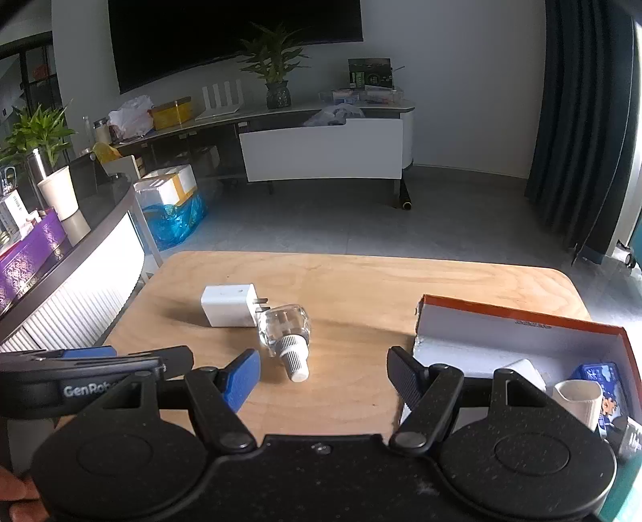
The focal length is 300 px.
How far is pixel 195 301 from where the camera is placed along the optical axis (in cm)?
30.9

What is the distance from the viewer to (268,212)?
120.3cm

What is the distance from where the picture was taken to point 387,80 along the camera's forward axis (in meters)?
1.003

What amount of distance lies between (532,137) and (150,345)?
1.582 m

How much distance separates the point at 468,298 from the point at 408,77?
46.40 inches

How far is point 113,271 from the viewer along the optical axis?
0.486 m

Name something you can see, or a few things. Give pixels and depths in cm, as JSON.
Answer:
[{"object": "charger", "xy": [229, 305], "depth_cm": 25.6}, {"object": "box", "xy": [522, 333], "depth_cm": 21.0}, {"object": "bottle", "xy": [285, 331], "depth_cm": 23.8}]

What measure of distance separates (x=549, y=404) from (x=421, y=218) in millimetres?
1107

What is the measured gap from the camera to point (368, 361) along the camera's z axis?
0.781 feet

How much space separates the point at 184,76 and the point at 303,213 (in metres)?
0.944

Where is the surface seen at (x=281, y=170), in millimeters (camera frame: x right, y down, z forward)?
(-152, -395, 997)

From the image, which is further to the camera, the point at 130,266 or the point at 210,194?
the point at 210,194

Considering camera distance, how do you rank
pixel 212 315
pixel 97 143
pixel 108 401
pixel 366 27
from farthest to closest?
pixel 97 143, pixel 366 27, pixel 212 315, pixel 108 401

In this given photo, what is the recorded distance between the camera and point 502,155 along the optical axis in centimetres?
115.8

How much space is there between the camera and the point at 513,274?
0.988 feet

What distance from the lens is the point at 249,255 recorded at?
367 millimetres

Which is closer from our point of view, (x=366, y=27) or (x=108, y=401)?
(x=108, y=401)

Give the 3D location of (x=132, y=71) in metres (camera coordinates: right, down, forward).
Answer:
(-0.996, -1.097, 1.015)
